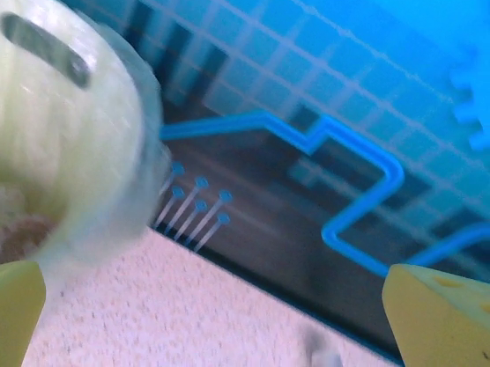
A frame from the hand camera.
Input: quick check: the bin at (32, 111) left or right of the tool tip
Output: Left
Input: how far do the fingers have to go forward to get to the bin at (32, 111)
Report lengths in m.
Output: 0.230 m
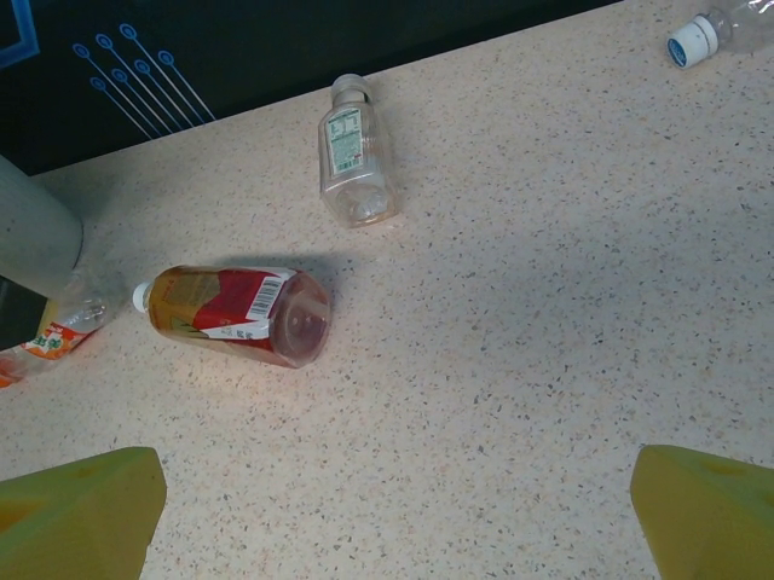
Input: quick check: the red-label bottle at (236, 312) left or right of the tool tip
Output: Left
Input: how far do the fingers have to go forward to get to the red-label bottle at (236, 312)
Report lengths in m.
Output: 0.227 m
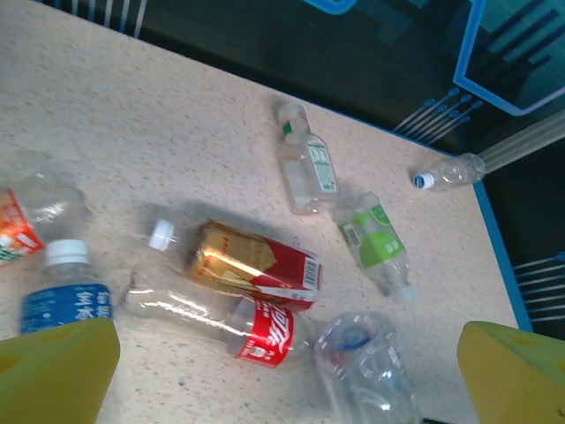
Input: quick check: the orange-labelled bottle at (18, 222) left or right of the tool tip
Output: Left
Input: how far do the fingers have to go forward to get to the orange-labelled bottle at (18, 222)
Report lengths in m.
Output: 0.158 m
